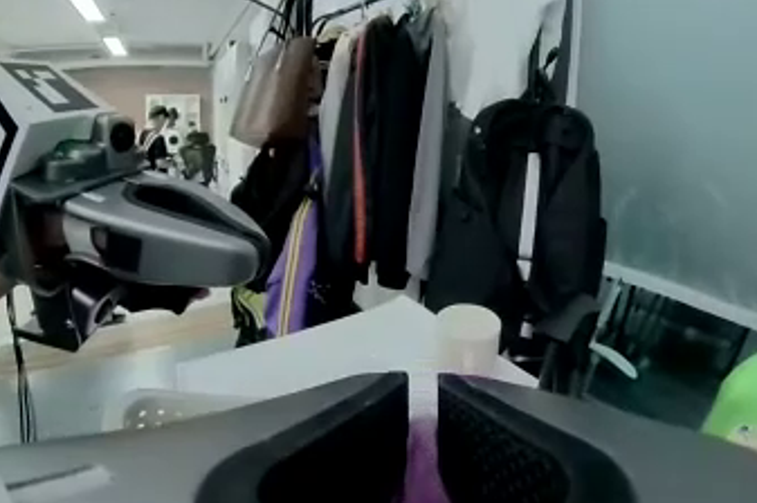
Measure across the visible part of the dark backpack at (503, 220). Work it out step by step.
Real span ≈ 30.7 cm
Edges: (441, 209), (602, 238)
Apparent span = √((602 - 441)² + (238 - 209)²) = 164 px
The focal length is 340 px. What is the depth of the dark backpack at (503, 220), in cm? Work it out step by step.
Distance = focal length × real span / apparent span = 340 × 30.7 / 164 = 63.6 cm
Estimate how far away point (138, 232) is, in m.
0.134
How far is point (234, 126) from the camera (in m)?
0.962
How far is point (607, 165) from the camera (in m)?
1.062
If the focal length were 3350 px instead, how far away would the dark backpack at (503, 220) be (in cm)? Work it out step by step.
Distance = focal length × real span / apparent span = 3350 × 30.7 / 164 = 627.1 cm
